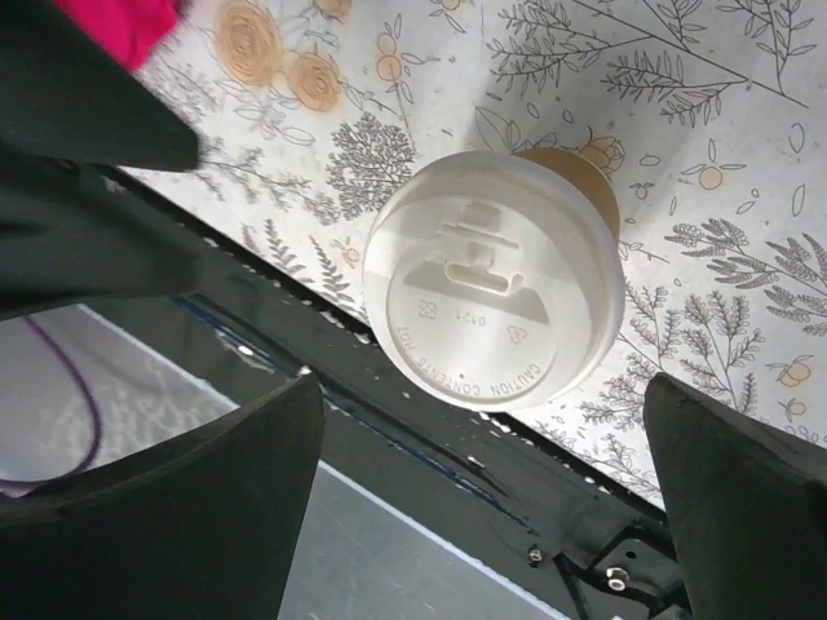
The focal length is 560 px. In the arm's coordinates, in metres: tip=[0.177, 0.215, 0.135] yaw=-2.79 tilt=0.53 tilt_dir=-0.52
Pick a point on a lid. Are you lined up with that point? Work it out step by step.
Lid: pixel (494, 284)
Spot straight below the gripper: (519, 329)
Offset right in the picture ≈ -0.008 m
Offset up in the picture ≈ 0.015 m
Picture right, in the arm's axes = (cos(yaw), sin(yaw)) = (cos(-2.79), sin(-2.79)) = (-0.939, -0.344)
Picture up, in the arm's axes = (-sin(yaw), cos(yaw)) = (0.344, -0.939)
Move = offset right · picture right + offset up · picture up = -0.008 · (-0.939, -0.344) + 0.015 · (0.344, -0.939) = (0.013, -0.011) m
New position = tip + move = (0.177, 0.215) + (0.013, -0.011) = (0.190, 0.204) m
Distance to move = √(0.013² + (-0.011)²) = 0.017 m
Lined up (within 0.02 m)? 0.017 < 0.02, so yes
